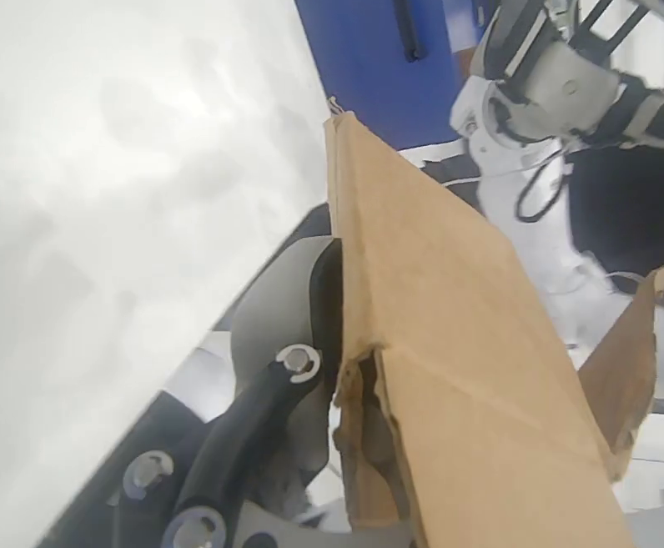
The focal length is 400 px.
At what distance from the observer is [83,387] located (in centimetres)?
28.0

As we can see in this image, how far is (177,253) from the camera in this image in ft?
1.17

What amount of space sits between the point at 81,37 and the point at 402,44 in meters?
0.43

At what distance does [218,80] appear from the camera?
40.7cm

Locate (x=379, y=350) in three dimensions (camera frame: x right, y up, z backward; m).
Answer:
(0.009, -0.014, -0.071)

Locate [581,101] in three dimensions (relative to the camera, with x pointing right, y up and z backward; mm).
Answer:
(164, 113, -250)

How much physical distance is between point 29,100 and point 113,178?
70 millimetres

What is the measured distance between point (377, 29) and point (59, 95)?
45.7cm

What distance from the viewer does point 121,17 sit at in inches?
12.43

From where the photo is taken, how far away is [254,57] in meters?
0.46

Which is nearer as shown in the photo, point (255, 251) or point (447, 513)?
point (447, 513)

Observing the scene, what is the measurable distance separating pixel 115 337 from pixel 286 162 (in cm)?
29.6

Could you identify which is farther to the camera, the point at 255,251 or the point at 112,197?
the point at 255,251

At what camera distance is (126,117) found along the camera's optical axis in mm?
318

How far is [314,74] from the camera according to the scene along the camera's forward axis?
0.57 m

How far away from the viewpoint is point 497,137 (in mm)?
356

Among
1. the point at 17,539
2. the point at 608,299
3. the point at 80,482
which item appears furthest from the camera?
the point at 608,299

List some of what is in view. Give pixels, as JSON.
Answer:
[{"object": "carton", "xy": [466, 379]}]
